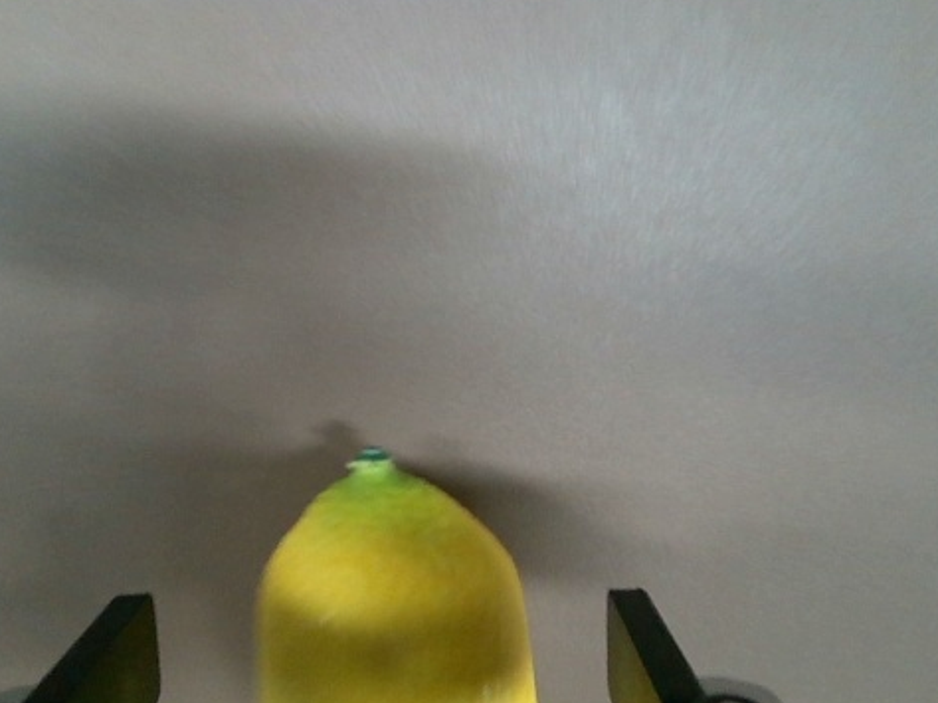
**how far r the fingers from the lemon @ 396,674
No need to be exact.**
Around 3 centimetres

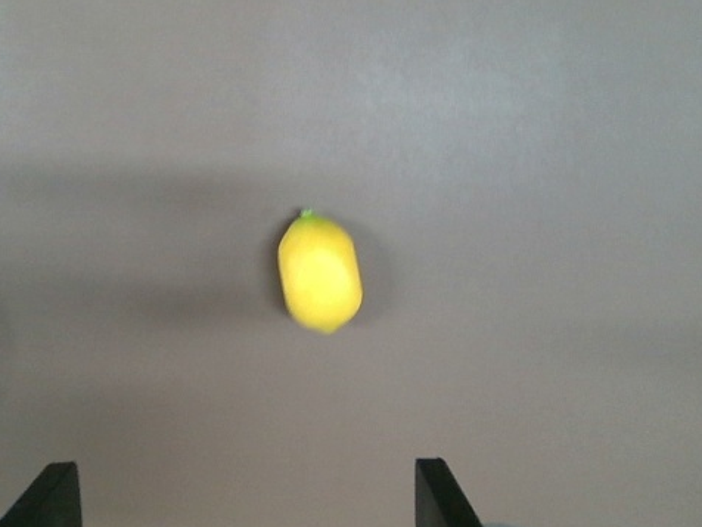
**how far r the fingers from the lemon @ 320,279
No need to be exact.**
Around 24 centimetres

